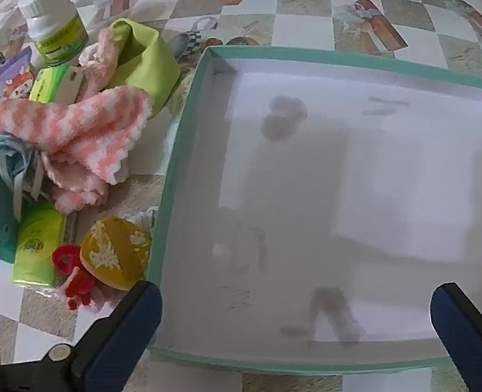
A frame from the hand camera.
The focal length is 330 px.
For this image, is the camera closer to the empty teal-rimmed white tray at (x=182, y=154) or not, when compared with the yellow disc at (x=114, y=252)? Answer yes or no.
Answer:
no
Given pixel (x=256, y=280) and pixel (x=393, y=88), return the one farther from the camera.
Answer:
pixel (x=393, y=88)
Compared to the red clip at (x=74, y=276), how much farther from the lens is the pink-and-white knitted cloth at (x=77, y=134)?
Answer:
1.5 in
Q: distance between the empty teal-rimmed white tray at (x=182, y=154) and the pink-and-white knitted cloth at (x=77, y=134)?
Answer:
3.3 in
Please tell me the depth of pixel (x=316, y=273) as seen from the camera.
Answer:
8.0 in
